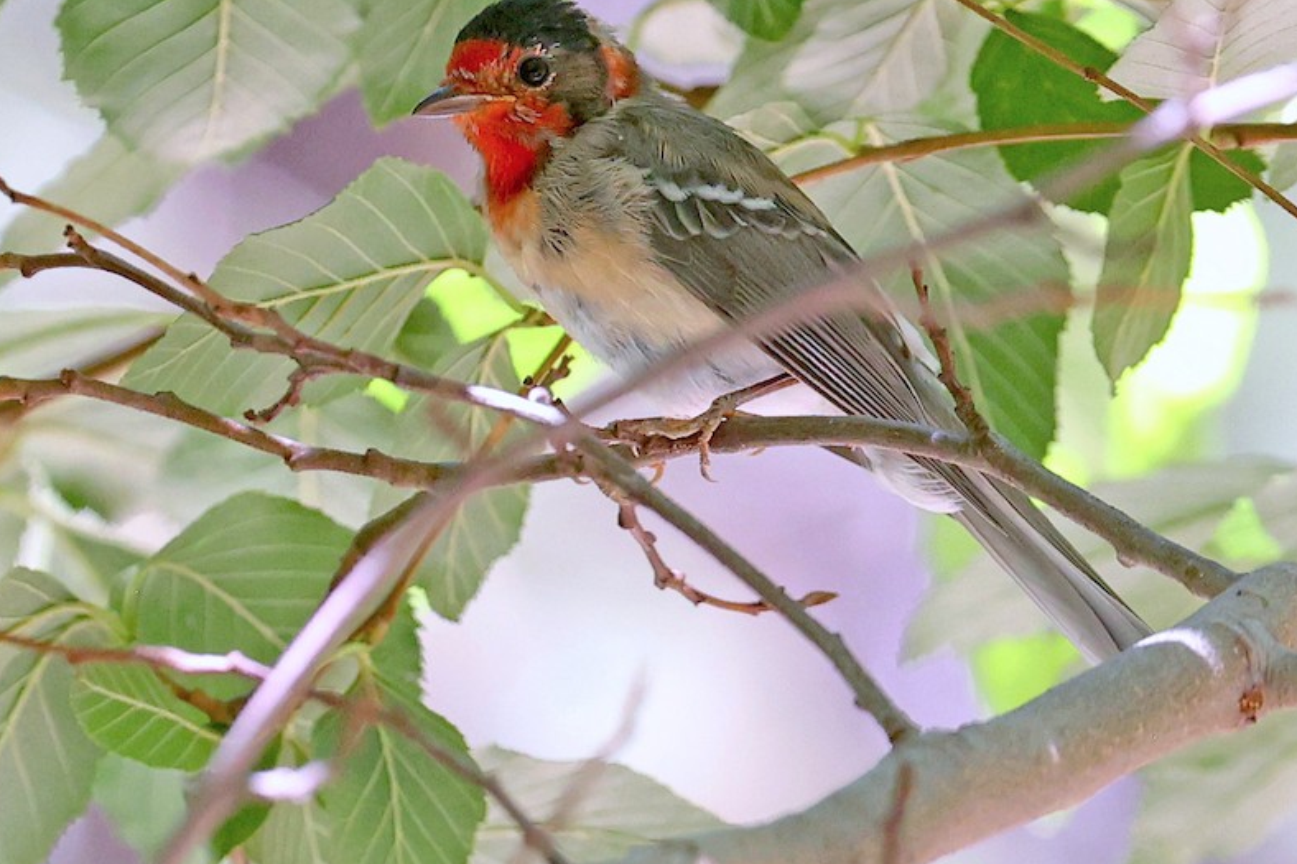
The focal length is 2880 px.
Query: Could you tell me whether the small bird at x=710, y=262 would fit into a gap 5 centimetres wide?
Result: yes
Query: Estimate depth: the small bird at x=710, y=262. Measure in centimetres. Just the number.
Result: 41.6
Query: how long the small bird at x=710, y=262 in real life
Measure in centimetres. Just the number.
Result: 13.2
